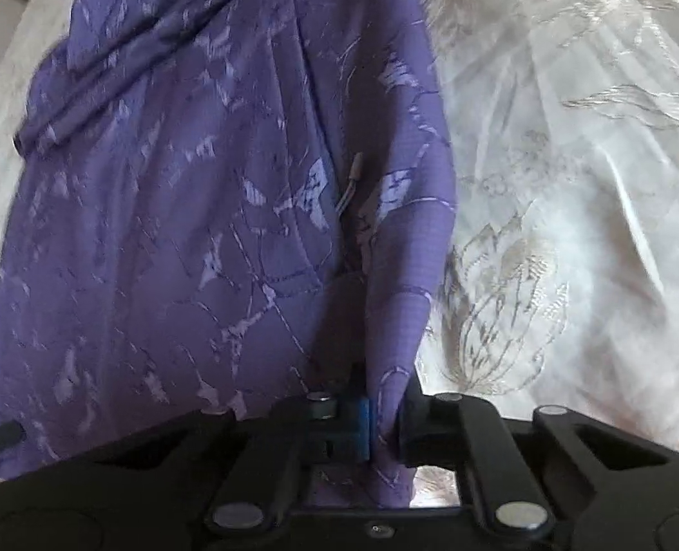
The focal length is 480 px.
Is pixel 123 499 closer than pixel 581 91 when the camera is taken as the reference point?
Yes

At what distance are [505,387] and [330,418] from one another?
0.247 feet

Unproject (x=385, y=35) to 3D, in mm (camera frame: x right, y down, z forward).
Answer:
(17, -96, 175)

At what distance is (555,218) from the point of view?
148 millimetres

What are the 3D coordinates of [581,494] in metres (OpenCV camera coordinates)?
(0.036, 0.033, 0.060)

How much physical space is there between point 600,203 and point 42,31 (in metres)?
0.88

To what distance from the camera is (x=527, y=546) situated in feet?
0.16

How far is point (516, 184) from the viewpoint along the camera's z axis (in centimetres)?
15.7

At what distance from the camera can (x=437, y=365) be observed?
16.5cm

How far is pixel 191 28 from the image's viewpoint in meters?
0.28

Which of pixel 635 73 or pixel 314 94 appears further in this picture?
pixel 314 94

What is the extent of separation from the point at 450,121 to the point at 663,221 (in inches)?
3.45

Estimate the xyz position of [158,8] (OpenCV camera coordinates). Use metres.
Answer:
(-0.147, -0.209, 0.317)

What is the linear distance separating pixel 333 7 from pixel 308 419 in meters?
0.20

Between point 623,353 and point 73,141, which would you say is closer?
point 623,353

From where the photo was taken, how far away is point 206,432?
83 mm

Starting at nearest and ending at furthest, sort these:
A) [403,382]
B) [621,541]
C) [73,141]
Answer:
[621,541]
[403,382]
[73,141]

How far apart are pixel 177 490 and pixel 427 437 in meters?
0.06

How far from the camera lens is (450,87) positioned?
17.7cm

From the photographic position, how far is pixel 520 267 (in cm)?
15.3

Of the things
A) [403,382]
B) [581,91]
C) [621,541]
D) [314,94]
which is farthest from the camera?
[314,94]

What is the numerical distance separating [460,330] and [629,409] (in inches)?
2.55

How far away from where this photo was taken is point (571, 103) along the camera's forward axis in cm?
14.6
